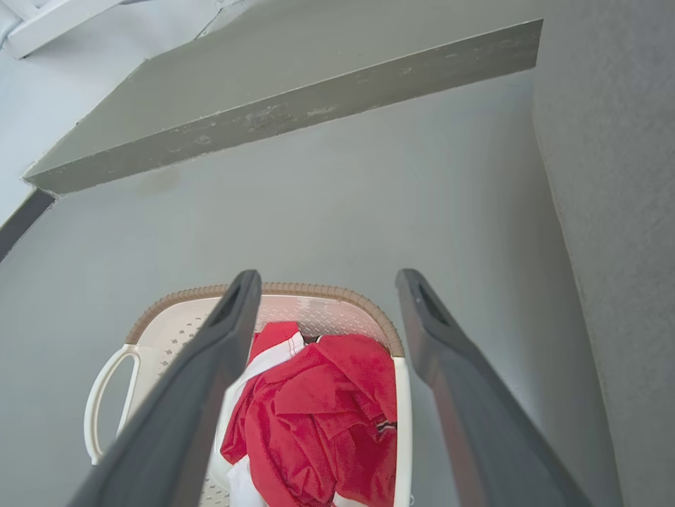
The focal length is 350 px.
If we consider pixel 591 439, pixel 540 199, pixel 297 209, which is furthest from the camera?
pixel 297 209

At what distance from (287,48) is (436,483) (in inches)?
24.79

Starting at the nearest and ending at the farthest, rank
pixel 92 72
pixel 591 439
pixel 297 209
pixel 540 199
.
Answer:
pixel 591 439, pixel 540 199, pixel 297 209, pixel 92 72

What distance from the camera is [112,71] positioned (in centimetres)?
69.8

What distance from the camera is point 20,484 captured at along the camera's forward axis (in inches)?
18.67

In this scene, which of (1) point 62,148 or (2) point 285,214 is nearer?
(2) point 285,214

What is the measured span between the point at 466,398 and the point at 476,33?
0.509 m

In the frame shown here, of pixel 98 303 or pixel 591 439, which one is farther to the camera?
pixel 98 303

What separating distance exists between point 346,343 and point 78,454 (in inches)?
17.50

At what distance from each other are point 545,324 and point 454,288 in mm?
93

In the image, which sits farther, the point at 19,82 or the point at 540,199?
the point at 19,82

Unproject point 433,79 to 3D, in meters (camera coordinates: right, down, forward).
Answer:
(0.138, -0.249, 0.496)

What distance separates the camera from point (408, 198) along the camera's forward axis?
46.3cm

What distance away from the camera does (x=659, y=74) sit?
0.146 metres

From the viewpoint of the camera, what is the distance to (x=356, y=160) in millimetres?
516

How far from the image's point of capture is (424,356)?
88mm

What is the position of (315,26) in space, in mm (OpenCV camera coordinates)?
(-36, -379, 564)

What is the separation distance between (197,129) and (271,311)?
1.303 feet

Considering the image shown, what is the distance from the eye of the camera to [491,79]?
0.494m

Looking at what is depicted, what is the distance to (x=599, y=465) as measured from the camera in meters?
0.292

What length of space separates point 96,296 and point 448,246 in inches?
23.36

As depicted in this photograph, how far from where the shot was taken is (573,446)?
303 millimetres

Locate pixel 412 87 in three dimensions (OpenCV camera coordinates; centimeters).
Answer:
(11.1, -24.5, 51.1)
